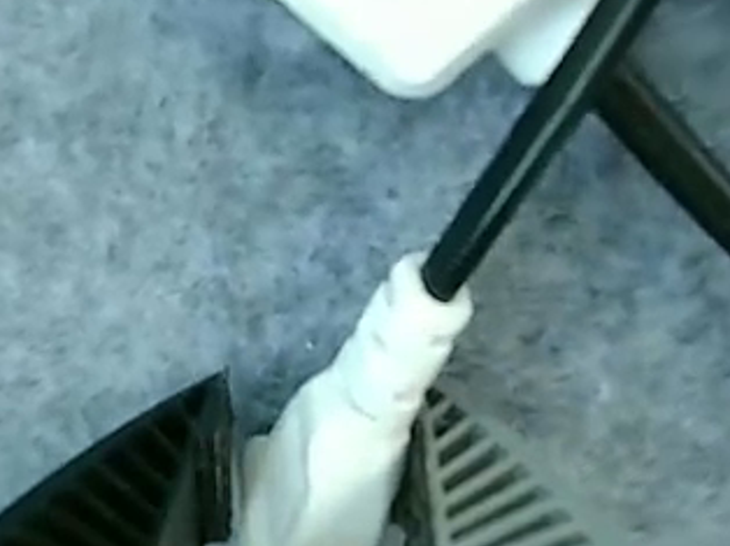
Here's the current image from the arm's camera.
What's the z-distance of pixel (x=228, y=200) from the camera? It's roughly 0.119 metres from the lens.
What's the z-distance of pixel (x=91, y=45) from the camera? It's roughly 0.111 metres from the lens.
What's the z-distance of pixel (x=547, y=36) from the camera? It's roughly 0.105 metres from the lens.
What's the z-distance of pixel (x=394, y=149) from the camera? It's roughly 0.117 metres from the lens.
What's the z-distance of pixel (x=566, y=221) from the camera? It's roughly 0.120 metres from the lens.
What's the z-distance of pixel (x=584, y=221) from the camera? It's roughly 0.120 metres from the lens.
